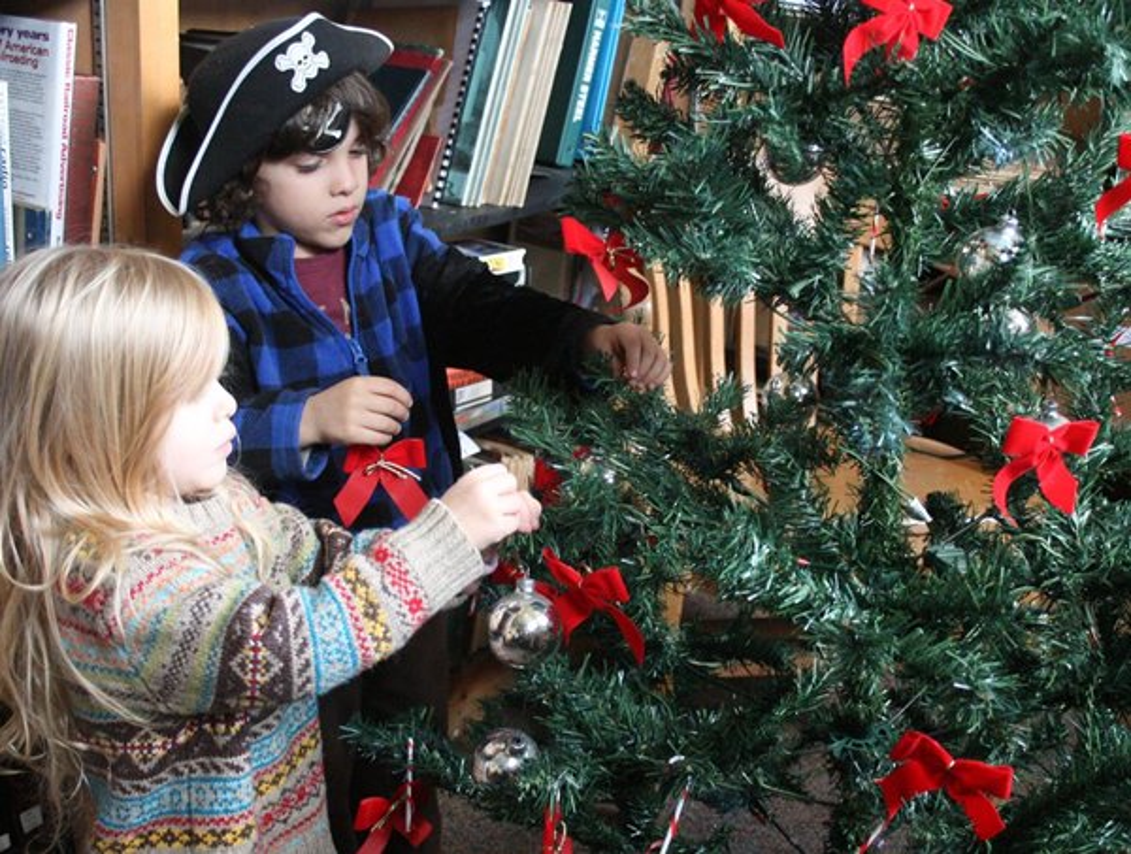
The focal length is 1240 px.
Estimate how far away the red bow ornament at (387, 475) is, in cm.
116.5
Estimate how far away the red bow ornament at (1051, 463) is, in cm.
80.8
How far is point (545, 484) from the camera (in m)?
1.06
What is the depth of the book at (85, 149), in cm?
120.6
